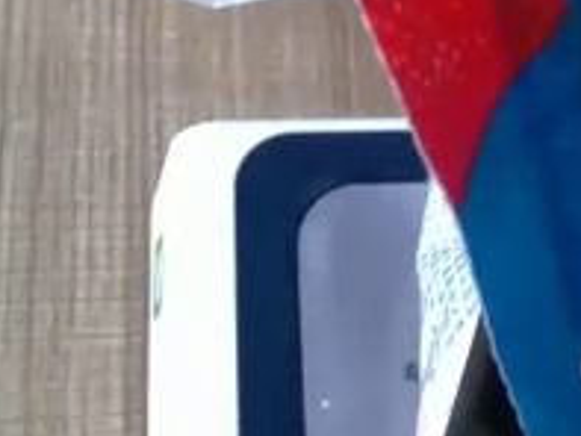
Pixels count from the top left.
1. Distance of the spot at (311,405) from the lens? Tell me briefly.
Along the camera's viewing axis, the spot at (311,405) is 18 cm out.
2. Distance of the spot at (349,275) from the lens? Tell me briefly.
Along the camera's viewing axis, the spot at (349,275) is 19 cm out.
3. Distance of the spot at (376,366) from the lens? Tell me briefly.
Along the camera's viewing axis, the spot at (376,366) is 18 cm out.
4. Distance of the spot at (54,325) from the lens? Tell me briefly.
Along the camera's viewing axis, the spot at (54,325) is 23 cm out.
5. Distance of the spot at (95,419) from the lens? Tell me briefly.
Along the camera's viewing axis, the spot at (95,419) is 23 cm out.
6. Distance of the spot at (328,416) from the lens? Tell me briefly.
Along the camera's viewing axis, the spot at (328,416) is 18 cm out.
